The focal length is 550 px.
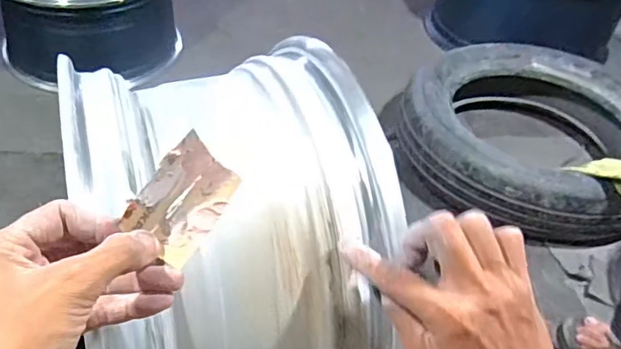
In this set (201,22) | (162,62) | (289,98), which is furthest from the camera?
(201,22)

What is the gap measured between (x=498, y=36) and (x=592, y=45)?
0.724 feet

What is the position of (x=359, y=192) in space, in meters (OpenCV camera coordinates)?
(0.034, 0.015, 0.438)

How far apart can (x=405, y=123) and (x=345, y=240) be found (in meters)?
0.851

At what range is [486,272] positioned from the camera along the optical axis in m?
0.370

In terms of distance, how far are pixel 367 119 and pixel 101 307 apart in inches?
10.17

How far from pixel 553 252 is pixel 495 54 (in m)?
0.485

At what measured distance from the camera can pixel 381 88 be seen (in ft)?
5.001

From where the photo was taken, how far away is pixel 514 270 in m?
0.384

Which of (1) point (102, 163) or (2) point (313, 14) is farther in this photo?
(2) point (313, 14)

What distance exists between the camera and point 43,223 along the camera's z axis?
26.5cm

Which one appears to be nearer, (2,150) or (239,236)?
(239,236)

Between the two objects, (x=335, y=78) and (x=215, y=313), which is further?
(x=335, y=78)

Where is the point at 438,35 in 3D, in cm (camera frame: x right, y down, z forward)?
(33.1, -37.6, 169.7)

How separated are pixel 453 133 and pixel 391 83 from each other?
434 millimetres

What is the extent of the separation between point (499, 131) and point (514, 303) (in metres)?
1.097

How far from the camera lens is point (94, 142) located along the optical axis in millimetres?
392

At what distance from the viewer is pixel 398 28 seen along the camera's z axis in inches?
69.64

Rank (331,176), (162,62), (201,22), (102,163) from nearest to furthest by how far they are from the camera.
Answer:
(102,163)
(331,176)
(162,62)
(201,22)

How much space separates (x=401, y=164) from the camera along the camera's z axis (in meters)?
1.270

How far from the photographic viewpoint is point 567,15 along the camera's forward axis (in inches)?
61.42

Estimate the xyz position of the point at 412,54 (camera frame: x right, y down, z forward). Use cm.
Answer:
(25.8, -32.1, 165.2)

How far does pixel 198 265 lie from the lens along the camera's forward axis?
15.43 inches
